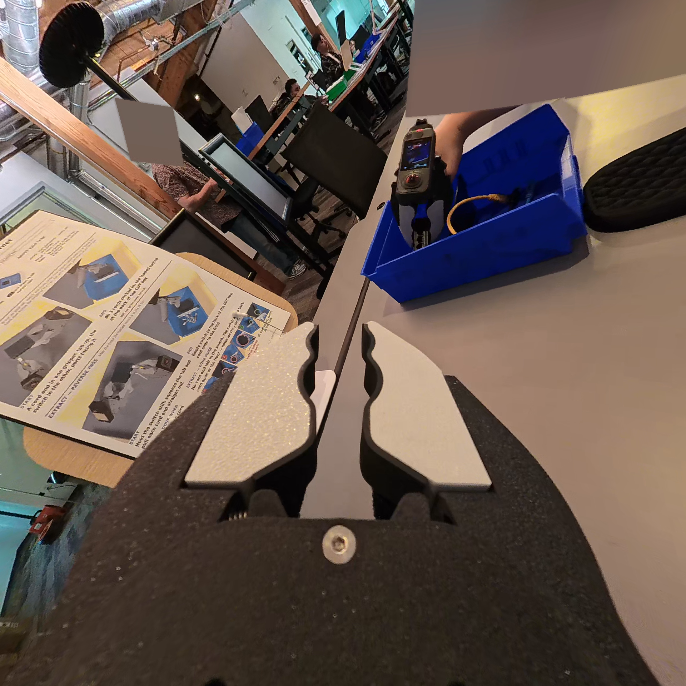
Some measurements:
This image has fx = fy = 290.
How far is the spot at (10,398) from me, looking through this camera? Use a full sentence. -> From the viewpoint of this photo, the spot at (10,398) is 33.0cm away.
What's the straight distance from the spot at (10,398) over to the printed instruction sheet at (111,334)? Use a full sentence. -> A string stretched from the spot at (10,398) to the printed instruction sheet at (111,334) would measure 11.8cm.
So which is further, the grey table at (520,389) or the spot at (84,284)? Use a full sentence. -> Of the grey table at (520,389) and the spot at (84,284), the one farther from the camera is the spot at (84,284).
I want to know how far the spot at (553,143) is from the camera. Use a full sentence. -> In this image, the depth of the spot at (553,143) is roughly 42.9cm.
